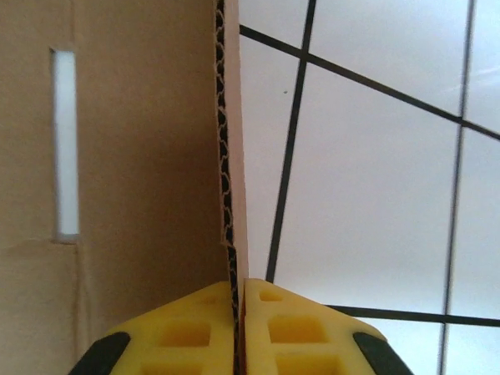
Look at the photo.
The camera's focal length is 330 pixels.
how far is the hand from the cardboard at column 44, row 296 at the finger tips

roughly 5.7 centimetres

